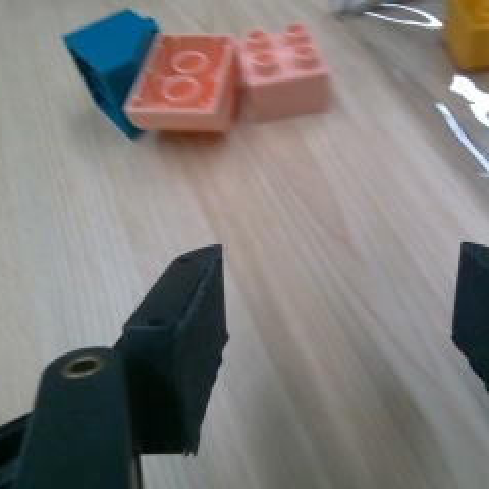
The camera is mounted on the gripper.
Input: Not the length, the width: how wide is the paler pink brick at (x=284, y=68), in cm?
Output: 3.1 cm
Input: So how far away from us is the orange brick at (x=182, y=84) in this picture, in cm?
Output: 16.6 cm
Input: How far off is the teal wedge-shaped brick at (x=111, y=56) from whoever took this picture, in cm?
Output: 15.9 cm
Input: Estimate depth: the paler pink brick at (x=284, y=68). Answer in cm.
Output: 17.1 cm
